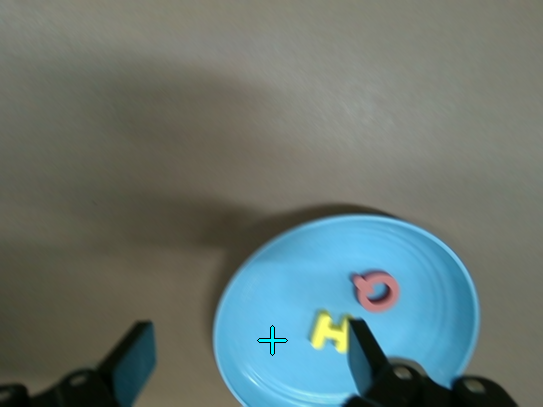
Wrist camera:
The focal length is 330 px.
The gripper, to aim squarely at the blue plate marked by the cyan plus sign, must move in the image down.
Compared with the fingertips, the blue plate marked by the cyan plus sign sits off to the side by 1.1 cm right.
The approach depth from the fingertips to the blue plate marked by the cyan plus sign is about 9.3 cm.
